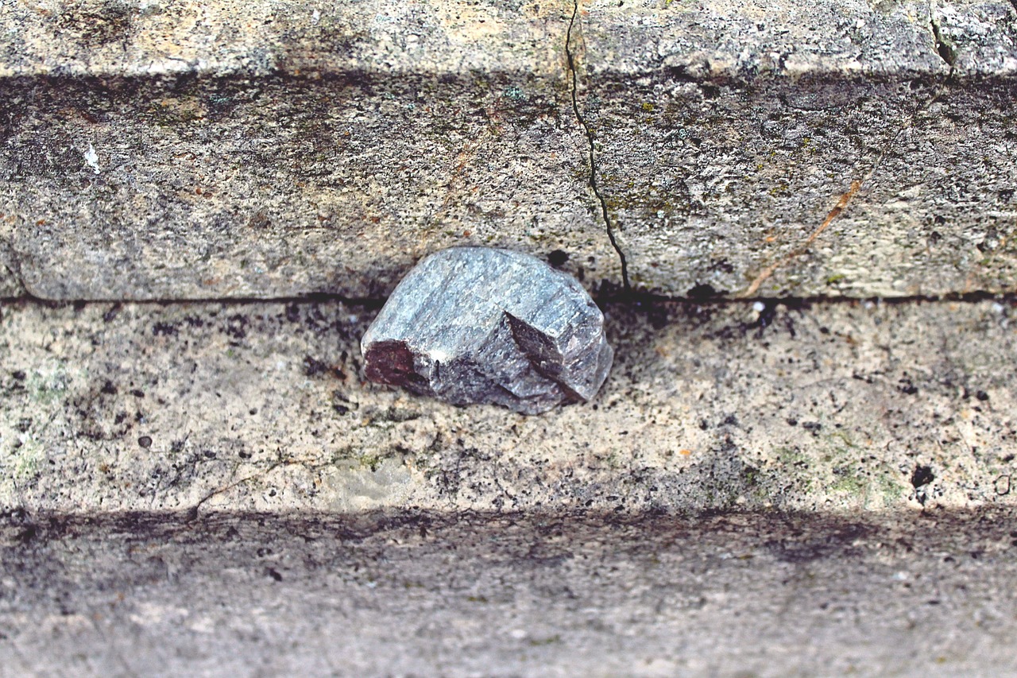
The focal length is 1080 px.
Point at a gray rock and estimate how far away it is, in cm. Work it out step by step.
Position in the image: (489, 333)
Edge pixels: (373, 323), (607, 343)
Apparent size = √((607 - 373)² + (343 - 323)²) = 235 px
Actual size ≈ 8.0 cm
Distance from the camera = focal length · actual size / apparent size = 1080 · 8.0 / 235 = 36.8 cm
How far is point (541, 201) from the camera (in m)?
0.368
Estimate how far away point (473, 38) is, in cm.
34.3
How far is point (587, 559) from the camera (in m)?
0.405
